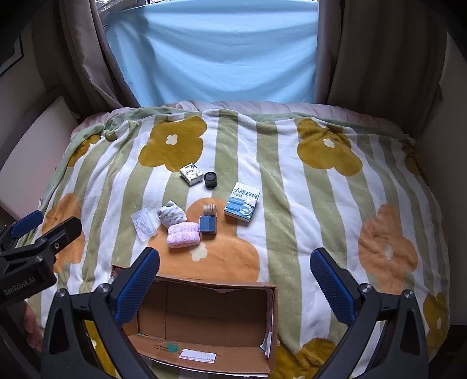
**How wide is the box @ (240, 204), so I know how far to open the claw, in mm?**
68

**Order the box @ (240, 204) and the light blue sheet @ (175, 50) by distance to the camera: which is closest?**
box

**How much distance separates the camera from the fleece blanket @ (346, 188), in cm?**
45.3

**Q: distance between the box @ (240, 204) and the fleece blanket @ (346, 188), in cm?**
31.8

